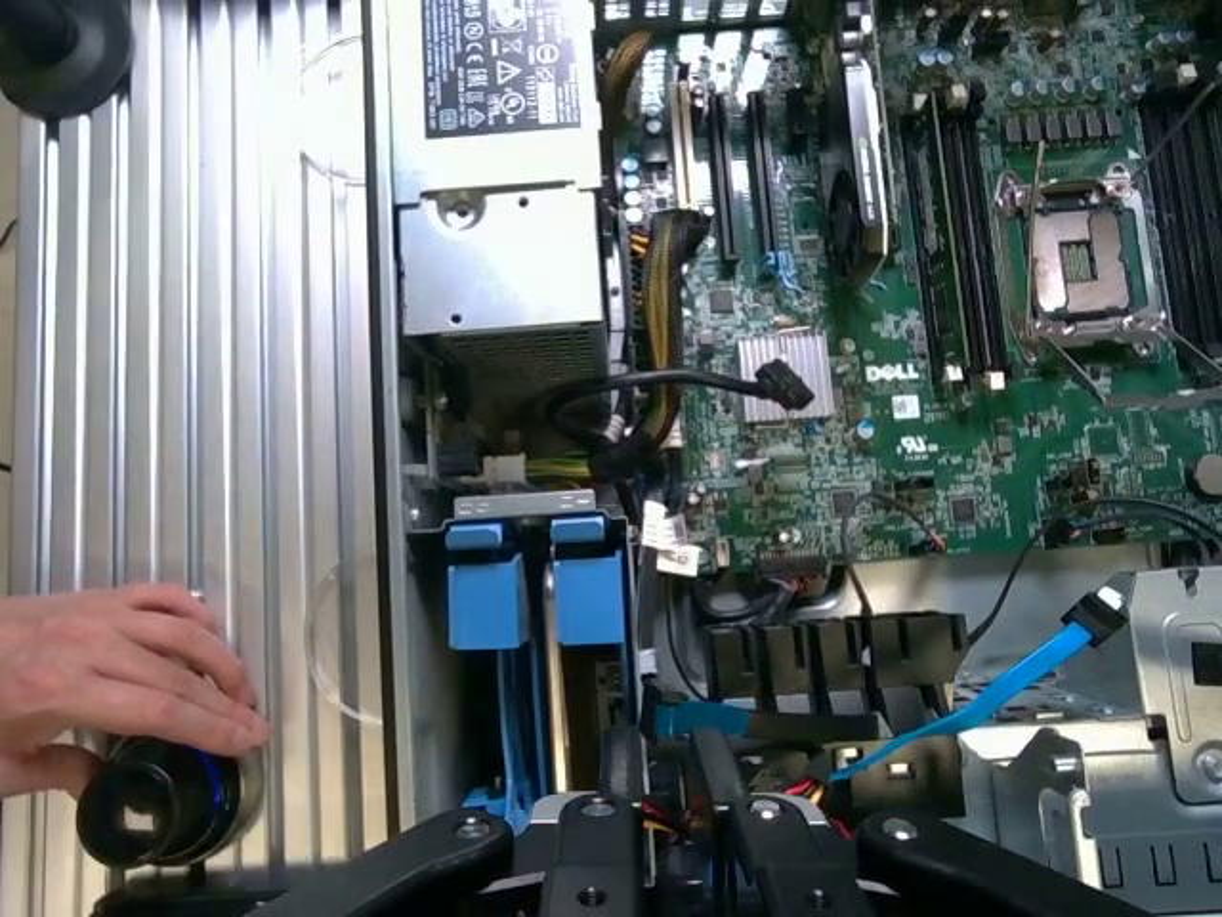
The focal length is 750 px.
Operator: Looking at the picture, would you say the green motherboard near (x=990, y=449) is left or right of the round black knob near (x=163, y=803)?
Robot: right
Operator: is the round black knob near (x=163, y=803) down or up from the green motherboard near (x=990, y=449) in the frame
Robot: down
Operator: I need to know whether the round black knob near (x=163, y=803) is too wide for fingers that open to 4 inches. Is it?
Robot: no
